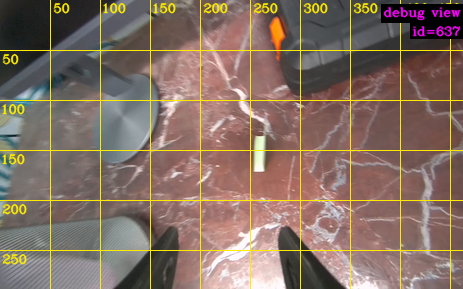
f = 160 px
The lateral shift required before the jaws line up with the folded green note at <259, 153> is 43 mm right.
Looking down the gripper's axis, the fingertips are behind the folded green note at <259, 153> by 135 mm.
